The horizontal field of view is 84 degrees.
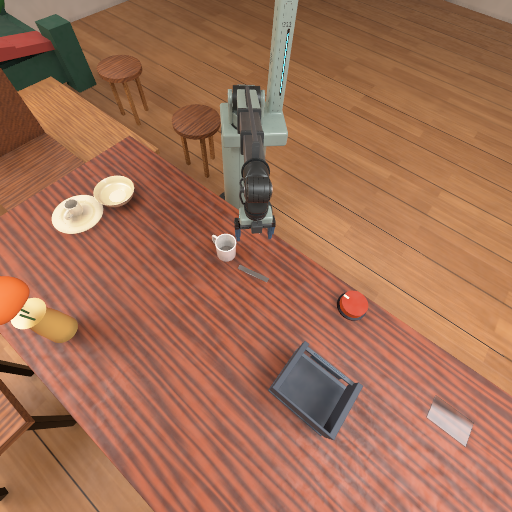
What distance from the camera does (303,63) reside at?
11.241ft

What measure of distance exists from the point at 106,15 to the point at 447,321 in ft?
17.004

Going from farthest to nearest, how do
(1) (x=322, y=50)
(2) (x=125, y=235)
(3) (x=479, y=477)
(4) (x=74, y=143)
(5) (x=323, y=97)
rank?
1. (1) (x=322, y=50)
2. (5) (x=323, y=97)
3. (4) (x=74, y=143)
4. (2) (x=125, y=235)
5. (3) (x=479, y=477)

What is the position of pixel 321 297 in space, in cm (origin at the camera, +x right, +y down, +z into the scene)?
(27.0, 17.1, 117.1)

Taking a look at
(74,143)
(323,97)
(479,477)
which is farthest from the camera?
(323,97)

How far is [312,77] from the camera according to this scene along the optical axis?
3.294m

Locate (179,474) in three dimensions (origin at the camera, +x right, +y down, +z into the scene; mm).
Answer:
(-234, 669, 869)

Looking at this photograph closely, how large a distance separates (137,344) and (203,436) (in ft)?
1.284

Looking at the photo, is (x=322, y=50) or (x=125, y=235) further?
(x=322, y=50)

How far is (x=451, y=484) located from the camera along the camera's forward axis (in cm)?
89.4

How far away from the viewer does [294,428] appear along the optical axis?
3.095 feet

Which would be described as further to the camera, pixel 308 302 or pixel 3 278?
pixel 308 302

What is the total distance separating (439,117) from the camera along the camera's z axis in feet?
10.047

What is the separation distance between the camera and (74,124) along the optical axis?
2.033 metres

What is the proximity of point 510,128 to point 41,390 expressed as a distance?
471.2 cm

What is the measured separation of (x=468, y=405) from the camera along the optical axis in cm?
100.6

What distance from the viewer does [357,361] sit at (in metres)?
1.057

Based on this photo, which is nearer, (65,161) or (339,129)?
(65,161)

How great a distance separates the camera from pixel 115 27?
11.768ft

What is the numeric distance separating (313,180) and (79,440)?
2.427m

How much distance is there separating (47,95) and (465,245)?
3.470m

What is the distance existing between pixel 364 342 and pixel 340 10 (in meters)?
5.058

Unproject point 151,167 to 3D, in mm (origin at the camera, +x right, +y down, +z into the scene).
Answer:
(-538, -456, 1462)
